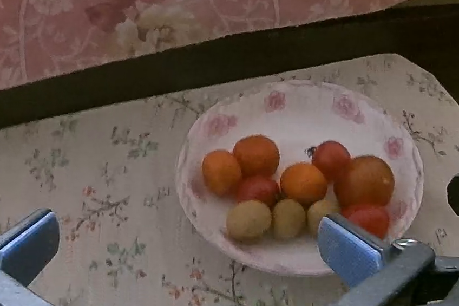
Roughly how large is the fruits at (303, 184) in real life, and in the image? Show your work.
True size ≈ 3.1 cm
Opposite edges: (290, 166), (315, 202)
Apparent size = √((315 − 290)² + (202 − 166)²) = 44 px
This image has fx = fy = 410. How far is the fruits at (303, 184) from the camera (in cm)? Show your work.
Distance = focal length × true size / apparent size = 410 × 3.1 / 44 = 28.9 cm
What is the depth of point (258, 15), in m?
0.371
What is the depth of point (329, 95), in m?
0.338
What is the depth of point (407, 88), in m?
0.370
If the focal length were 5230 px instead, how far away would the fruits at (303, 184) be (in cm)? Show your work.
Distance = focal length × true size / apparent size = 5230 × 3.1 / 44 = 368.5 cm
